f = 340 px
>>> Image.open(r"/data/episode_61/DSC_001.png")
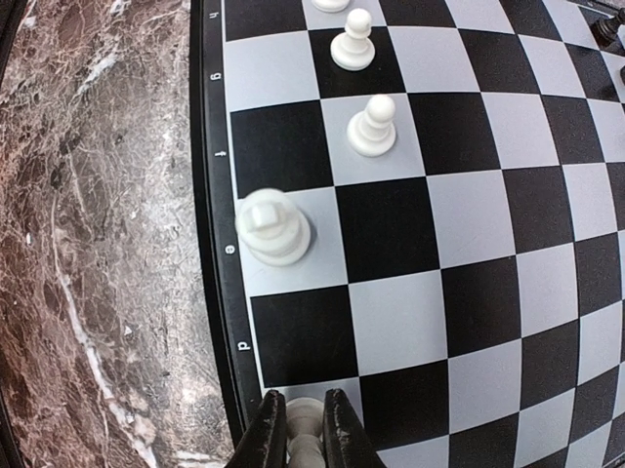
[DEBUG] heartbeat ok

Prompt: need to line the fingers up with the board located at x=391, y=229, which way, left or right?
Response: Right.

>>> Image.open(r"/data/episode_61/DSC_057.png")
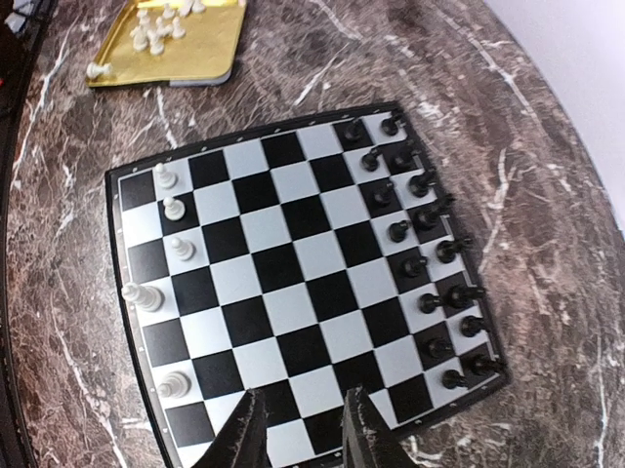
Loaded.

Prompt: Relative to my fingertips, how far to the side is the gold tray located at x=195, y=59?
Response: Left 11.9 cm.

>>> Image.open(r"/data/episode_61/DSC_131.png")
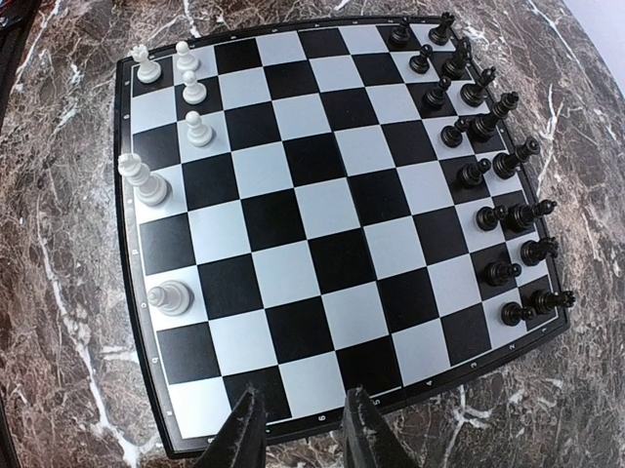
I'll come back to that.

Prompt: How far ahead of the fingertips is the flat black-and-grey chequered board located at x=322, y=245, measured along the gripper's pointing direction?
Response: 10.3 cm.

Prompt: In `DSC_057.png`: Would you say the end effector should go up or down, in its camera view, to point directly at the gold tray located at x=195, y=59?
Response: Up.

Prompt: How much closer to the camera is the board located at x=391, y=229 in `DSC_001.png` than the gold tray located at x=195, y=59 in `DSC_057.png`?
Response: 21.3 cm.

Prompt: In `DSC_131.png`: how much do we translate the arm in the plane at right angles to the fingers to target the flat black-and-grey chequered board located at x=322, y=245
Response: Right 1.0 cm and up 0.2 cm.

